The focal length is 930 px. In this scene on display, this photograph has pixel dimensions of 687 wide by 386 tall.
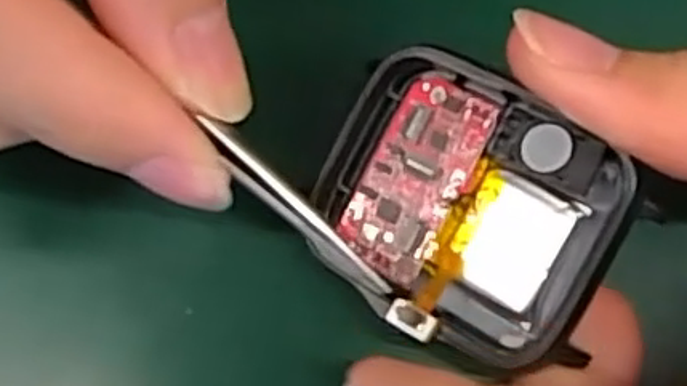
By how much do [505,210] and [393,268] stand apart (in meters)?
0.019

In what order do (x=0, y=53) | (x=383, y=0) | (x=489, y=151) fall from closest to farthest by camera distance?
(x=0, y=53) < (x=489, y=151) < (x=383, y=0)

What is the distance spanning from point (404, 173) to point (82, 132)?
0.047 m

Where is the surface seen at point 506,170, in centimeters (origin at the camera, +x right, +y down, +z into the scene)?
(2.3, -0.3, 13.3)

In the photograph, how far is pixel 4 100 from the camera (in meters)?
0.114

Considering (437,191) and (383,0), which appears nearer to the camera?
(437,191)

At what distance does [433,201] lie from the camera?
5.39 inches

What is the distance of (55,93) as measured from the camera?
0.116 meters

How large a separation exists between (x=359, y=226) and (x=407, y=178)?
0.010 m

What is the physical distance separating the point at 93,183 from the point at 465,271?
0.199 ft

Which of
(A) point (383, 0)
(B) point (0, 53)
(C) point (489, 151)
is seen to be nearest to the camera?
(B) point (0, 53)

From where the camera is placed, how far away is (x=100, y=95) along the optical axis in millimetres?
119

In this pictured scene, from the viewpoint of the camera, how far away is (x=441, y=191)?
0.137m

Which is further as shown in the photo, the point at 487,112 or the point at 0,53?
the point at 487,112

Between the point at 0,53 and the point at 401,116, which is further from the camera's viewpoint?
the point at 401,116

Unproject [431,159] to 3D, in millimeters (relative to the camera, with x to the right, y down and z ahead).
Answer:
(13, -5, 138)

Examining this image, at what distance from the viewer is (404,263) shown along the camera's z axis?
137mm

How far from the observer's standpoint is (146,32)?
0.122 m

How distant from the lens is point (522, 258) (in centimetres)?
13.0

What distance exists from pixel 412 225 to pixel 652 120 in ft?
0.127

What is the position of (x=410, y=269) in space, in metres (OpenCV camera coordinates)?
(0.010, 0.011, 0.136)

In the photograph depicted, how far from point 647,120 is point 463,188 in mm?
30

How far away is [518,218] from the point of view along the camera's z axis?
0.131 meters
